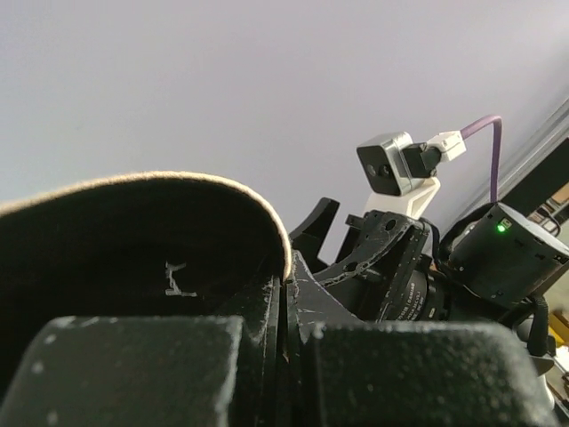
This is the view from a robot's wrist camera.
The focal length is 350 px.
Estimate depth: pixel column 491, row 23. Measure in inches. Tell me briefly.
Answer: The distance between the lens and pixel column 491, row 23 is 20in.
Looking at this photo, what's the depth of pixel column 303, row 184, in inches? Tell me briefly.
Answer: The distance from the camera to pixel column 303, row 184 is 23in.
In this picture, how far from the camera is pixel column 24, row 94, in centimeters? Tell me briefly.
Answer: In this image, the depth of pixel column 24, row 94 is roughly 41cm.
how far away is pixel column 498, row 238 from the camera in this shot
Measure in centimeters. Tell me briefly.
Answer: Pixel column 498, row 238 appears at a camera distance of 23cm.
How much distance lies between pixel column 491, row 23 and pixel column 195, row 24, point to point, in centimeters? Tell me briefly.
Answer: Taking depth into account, pixel column 491, row 23 and pixel column 195, row 24 are 43cm apart.
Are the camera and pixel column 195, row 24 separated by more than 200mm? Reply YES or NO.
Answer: YES
